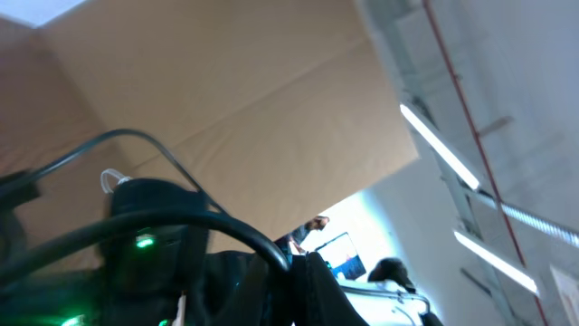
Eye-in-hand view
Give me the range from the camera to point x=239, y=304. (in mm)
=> 61 mm
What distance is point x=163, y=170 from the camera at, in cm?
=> 85.1 cm
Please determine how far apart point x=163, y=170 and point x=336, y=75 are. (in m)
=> 0.574 m
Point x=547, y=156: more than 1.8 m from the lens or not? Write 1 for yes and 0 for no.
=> 1
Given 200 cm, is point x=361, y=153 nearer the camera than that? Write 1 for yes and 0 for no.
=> 1
